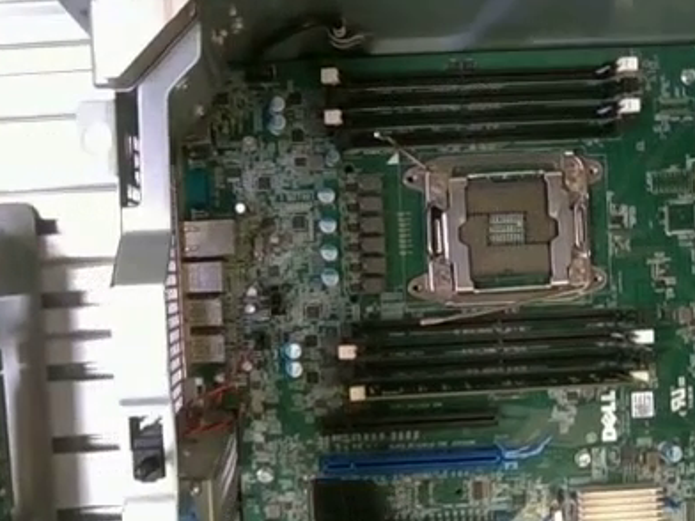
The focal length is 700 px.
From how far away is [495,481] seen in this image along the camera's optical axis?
0.364 m

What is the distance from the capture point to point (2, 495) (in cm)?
33.2

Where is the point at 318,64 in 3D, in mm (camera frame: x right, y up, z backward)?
(-15, 98, -355)

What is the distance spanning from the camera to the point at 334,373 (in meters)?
0.355

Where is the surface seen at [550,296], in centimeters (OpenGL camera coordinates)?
(10.2, -1.9, -36.3)

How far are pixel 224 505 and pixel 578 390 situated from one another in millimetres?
194

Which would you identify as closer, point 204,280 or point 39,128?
point 204,280

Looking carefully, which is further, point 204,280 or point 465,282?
point 465,282

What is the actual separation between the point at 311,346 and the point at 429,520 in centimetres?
10.9

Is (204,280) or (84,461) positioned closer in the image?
(204,280)

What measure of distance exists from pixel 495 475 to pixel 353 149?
0.599 feet

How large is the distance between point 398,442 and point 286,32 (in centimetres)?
20.7

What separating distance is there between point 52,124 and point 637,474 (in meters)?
0.361

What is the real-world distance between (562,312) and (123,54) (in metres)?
0.251

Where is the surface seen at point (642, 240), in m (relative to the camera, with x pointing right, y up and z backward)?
(0.151, 0.010, -0.372)

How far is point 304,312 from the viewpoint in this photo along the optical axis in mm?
356

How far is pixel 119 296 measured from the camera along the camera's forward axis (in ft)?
0.665

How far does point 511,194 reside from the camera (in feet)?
1.193

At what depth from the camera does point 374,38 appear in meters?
0.344

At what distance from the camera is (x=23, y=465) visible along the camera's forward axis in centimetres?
36.0

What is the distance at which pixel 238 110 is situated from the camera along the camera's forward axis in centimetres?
35.6
